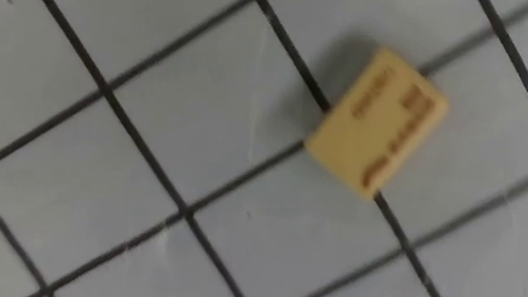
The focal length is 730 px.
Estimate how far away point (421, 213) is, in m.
0.215
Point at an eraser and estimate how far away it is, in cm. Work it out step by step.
Position in the image: (377, 124)
Edges: (333, 176), (419, 73)
Apparent size = sqrt((419 - 333)^2 + (176 - 73)^2) = 134 px
Actual size: about 3.6 cm
Depth = focal length * actual size / apparent size = 730 * 3.6 / 134 = 19.6 cm
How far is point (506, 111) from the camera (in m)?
0.207
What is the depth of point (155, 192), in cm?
22.0
